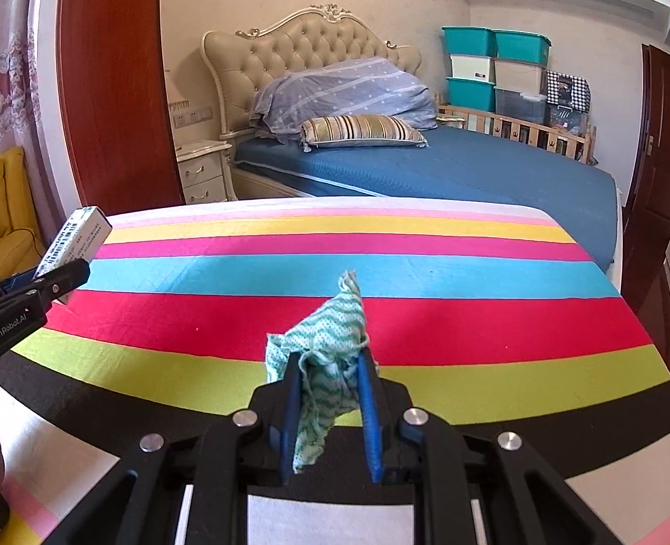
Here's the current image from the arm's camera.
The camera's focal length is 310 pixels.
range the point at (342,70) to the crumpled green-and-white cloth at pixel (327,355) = 199.7cm
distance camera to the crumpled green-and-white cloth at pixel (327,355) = 11.4cm
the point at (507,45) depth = 213.3cm
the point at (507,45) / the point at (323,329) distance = 355.0cm
